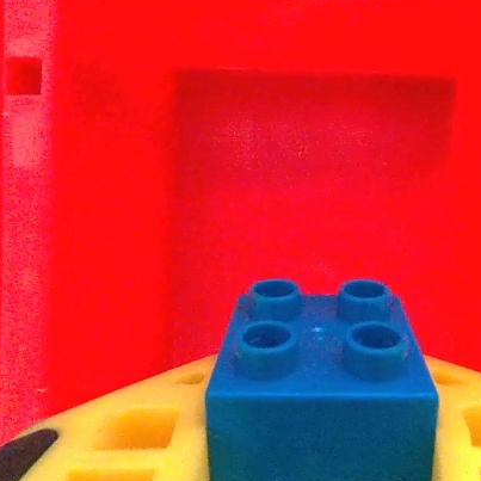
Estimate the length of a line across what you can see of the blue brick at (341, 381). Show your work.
Physical span ≈ 3.0 cm
Edge pixels: (209, 381), (433, 381)
Span in pixels = 433 − 209 = 224 px
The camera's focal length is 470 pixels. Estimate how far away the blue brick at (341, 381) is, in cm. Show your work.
Distance = focal length × physical span ÷ span in pixels = 470 × 3.0 ÷ 224 = 6.3 cm
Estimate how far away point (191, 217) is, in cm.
16.2
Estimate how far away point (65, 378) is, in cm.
9.1
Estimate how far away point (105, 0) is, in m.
0.100
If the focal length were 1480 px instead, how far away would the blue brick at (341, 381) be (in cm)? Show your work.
Distance = focal length × physical span ÷ span in pixels = 1480 × 3.0 ÷ 224 = 19.8 cm
